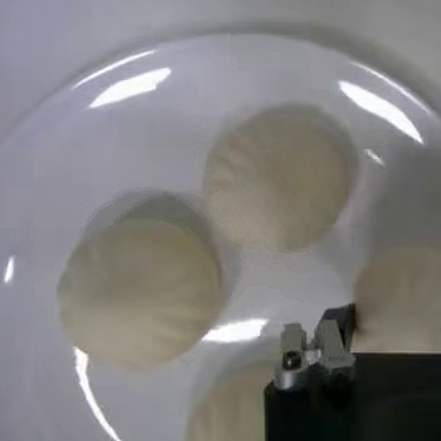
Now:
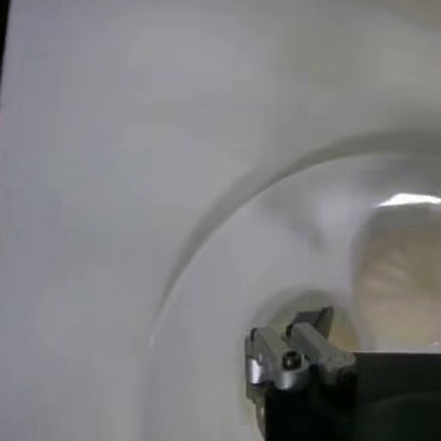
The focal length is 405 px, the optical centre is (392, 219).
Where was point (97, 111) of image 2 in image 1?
out of view
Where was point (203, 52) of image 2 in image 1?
out of view
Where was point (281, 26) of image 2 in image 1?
out of view
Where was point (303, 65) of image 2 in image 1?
out of view
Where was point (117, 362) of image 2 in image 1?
out of view
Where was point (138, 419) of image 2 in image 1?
out of view
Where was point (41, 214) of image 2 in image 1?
out of view
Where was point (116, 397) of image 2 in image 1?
out of view
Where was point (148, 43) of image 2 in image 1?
out of view
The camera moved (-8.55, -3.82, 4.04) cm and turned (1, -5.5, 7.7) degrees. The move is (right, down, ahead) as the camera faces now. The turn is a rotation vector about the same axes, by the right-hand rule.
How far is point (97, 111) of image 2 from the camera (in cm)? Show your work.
Same point in image 1: out of view, so can't triangulate
Depth: about 24.7 cm
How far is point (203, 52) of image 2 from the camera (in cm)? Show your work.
Same point in image 1: out of view, so can't triangulate
Depth: about 25.6 cm
